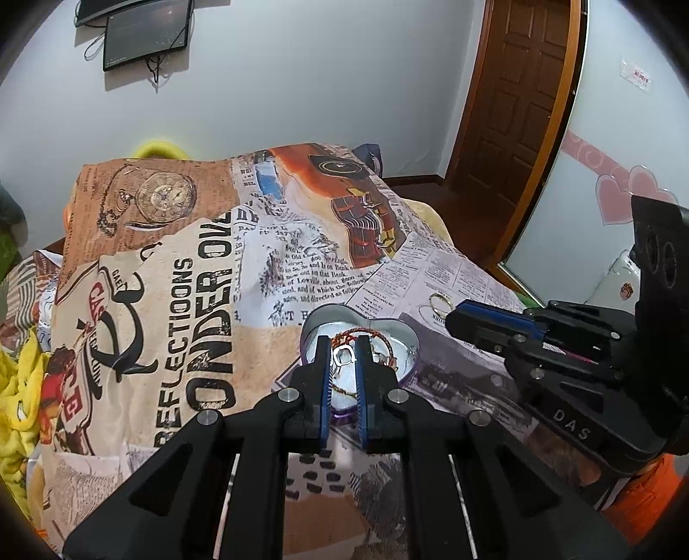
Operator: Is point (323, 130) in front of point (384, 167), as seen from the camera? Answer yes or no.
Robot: Yes.
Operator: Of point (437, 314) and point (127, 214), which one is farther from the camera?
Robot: Point (127, 214) is deeper.
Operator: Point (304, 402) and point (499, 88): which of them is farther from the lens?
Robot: The farther one is point (499, 88).
